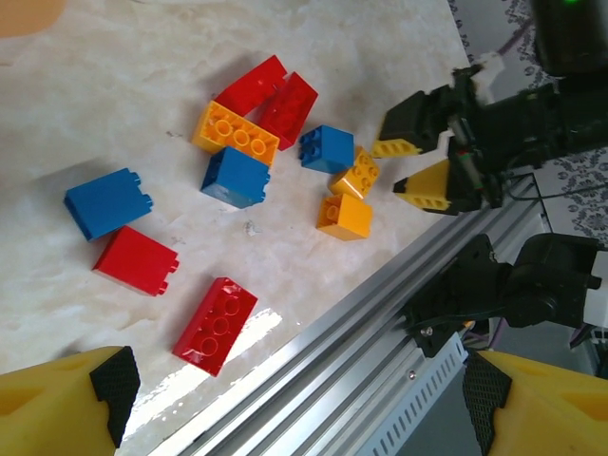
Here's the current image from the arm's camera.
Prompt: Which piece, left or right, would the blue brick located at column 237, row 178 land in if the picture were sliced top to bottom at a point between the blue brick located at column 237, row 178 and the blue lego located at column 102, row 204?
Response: right

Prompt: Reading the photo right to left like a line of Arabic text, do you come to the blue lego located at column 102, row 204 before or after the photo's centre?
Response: after

